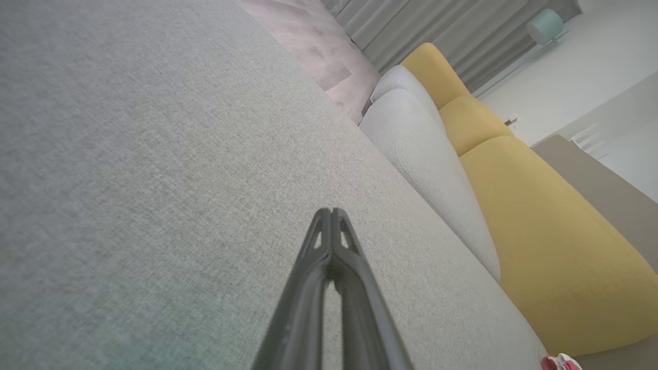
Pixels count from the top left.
The camera is separated from the point at (481, 348) by 280 mm.
The camera is separated from the point at (589, 147) by 1536 mm.
The camera is separated from the point at (202, 252) by 133 mm.
